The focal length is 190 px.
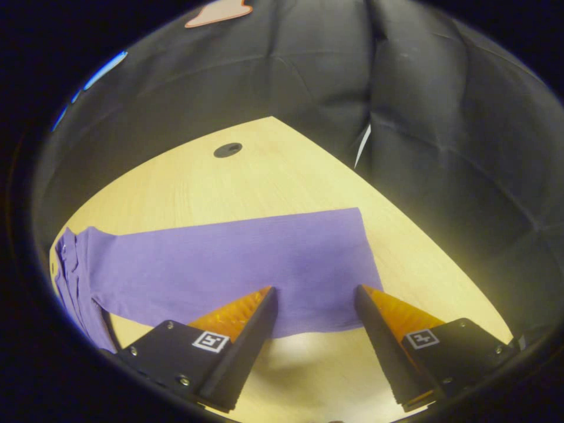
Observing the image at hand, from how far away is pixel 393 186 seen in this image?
1.508 feet

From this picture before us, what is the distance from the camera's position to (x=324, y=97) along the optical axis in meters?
0.40

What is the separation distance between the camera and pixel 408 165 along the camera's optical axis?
394 mm

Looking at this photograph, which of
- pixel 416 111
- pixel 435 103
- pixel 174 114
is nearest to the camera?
pixel 435 103

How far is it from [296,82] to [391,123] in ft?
0.89

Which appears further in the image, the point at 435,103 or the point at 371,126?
the point at 371,126

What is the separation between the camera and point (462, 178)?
0.28m

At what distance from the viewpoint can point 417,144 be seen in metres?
0.34

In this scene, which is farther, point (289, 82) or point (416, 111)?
point (289, 82)

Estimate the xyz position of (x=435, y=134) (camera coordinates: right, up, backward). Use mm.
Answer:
(337, 210, -291)

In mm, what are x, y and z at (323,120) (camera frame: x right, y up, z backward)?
(103, 285, -457)

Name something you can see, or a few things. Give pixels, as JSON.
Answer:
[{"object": "collar", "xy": [66, 259]}]

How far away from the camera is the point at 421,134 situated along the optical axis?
1.051ft

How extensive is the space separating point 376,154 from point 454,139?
0.23 m

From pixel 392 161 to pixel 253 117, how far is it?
39.6cm

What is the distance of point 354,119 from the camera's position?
450 millimetres

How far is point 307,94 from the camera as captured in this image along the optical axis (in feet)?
1.29

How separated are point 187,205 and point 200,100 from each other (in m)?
0.33
